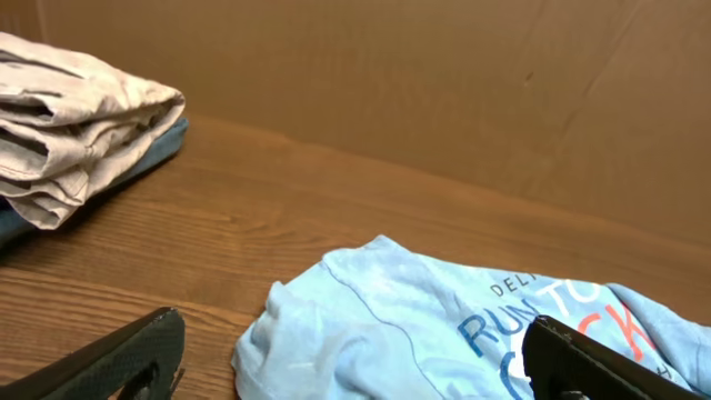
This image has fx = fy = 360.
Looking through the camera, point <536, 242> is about 0.526 metres away.
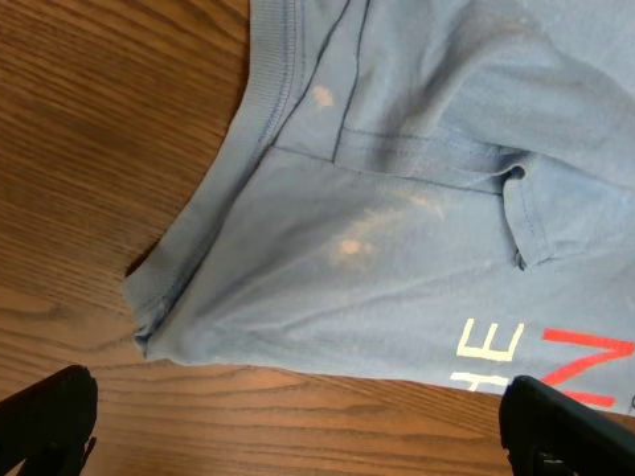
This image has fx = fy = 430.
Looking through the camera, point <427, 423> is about 0.254 metres away.
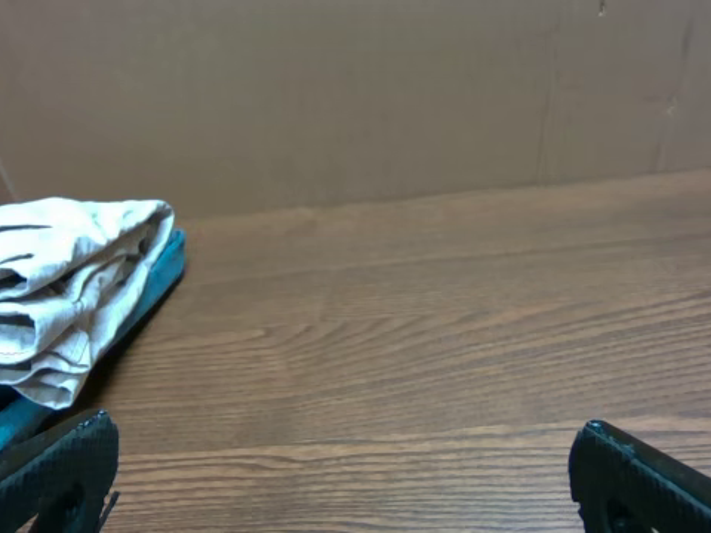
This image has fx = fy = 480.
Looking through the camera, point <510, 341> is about 0.362 metres away.
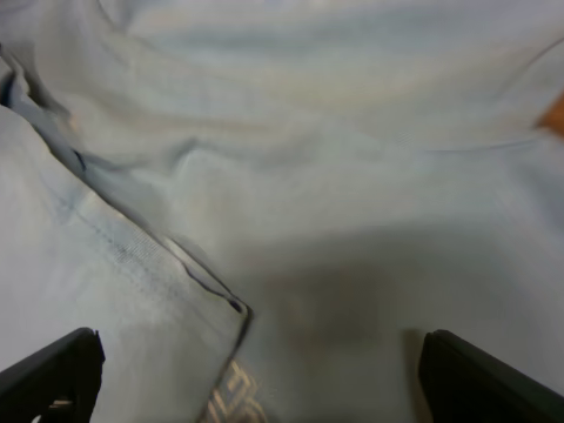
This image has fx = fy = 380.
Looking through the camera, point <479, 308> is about 0.110 metres away.
